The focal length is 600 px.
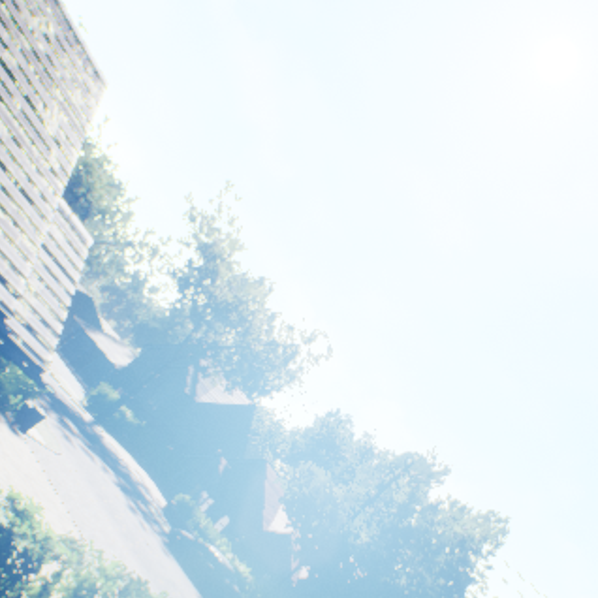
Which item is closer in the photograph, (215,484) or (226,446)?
(215,484)

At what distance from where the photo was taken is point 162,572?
75.7ft

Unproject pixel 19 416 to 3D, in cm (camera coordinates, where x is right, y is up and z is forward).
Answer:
(-998, -446, 2219)

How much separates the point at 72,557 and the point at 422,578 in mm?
25012

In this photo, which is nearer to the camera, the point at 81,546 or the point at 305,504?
the point at 81,546

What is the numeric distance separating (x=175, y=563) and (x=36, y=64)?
22.4 meters

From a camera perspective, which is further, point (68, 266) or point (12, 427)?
point (12, 427)

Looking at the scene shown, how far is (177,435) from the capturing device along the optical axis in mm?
56492

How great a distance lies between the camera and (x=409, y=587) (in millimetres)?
31667

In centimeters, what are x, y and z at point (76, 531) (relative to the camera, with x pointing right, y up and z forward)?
(-666, -706, 1763)

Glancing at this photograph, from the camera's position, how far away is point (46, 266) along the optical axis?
11231 millimetres

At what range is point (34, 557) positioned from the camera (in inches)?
328

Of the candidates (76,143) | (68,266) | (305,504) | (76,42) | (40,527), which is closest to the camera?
(40,527)

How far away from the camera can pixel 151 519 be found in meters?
31.1

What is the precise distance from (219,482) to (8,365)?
27.8 metres

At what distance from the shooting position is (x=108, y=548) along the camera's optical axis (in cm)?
1886

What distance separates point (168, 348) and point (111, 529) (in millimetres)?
41587

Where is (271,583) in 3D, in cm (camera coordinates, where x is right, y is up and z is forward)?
(-198, -2029, 3983)

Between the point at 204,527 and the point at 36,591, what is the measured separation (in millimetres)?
26190

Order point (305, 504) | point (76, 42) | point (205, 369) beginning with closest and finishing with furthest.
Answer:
point (76, 42) → point (305, 504) → point (205, 369)

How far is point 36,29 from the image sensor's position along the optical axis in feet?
40.7

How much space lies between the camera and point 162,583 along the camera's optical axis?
21504 millimetres

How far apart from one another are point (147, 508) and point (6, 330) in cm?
2639
